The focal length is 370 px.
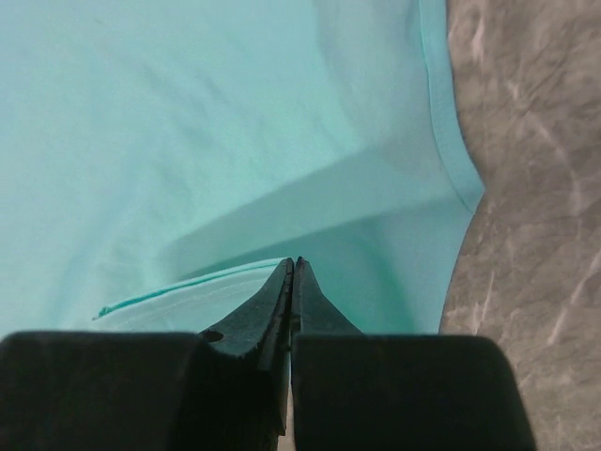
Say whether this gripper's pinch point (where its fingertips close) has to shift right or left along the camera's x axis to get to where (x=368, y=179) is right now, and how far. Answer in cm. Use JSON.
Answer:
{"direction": "right", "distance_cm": 4.3}

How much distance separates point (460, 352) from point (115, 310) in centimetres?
30.7

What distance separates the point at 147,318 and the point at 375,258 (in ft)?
0.59

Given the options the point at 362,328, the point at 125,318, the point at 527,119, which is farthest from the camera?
the point at 125,318

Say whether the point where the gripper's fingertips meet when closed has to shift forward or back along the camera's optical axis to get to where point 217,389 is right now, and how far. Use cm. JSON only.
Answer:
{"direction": "back", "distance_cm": 10.7}

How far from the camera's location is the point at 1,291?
0.997 feet

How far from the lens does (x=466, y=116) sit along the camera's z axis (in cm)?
20.9

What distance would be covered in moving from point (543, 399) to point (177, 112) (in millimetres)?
301

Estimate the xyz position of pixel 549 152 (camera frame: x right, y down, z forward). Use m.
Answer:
(0.136, -0.040, 0.205)

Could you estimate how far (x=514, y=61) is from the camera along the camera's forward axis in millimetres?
199

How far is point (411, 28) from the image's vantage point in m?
0.21

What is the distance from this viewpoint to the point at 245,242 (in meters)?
0.25

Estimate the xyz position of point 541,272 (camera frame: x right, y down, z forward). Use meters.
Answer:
(0.139, 0.029, 0.218)

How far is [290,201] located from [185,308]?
11.6 cm

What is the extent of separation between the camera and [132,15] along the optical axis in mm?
235

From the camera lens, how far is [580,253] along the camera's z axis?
0.21 meters

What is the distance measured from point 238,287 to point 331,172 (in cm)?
10.4

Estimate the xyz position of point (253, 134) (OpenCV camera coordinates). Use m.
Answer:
(-0.035, -0.057, 0.236)

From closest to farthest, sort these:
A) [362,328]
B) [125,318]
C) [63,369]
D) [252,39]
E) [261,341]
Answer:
[63,369], [261,341], [252,39], [362,328], [125,318]

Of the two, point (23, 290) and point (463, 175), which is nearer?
point (463, 175)

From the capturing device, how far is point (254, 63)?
8.92 inches

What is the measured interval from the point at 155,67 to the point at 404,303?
223 mm

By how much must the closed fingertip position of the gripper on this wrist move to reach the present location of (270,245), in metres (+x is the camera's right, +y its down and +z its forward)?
(-0.020, -0.004, 0.099)

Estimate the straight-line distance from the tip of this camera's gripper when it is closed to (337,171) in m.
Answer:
0.10

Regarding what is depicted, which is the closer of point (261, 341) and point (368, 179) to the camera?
point (261, 341)

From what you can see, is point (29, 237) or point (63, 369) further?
point (29, 237)

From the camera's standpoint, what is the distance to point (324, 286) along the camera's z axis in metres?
0.25
